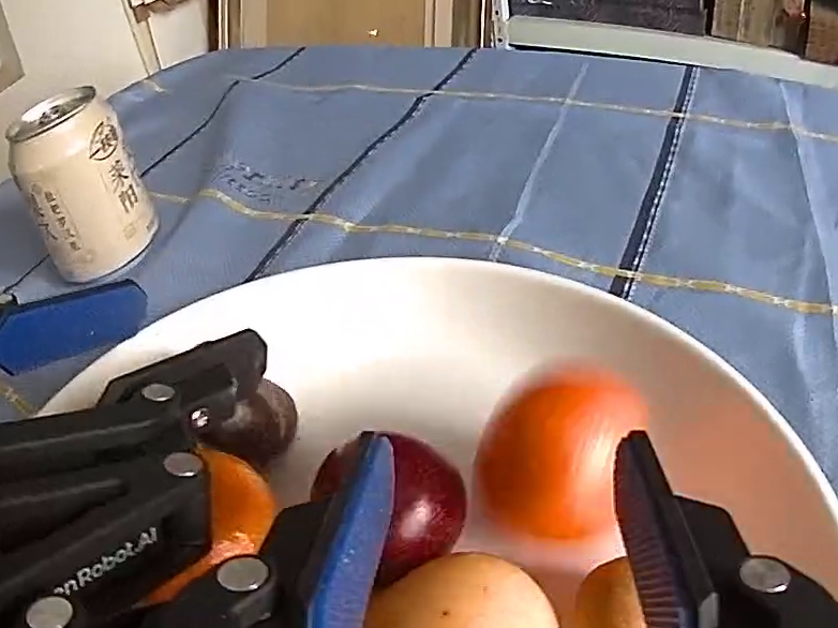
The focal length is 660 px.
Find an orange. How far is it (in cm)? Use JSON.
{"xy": [550, 445], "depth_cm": 14.6}
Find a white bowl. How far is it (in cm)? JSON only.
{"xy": [418, 348], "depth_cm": 22.0}
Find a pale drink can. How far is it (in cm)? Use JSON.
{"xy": [73, 169], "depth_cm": 26.5}
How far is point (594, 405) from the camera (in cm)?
14.9
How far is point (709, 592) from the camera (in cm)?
7.1
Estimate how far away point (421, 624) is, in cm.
13.0
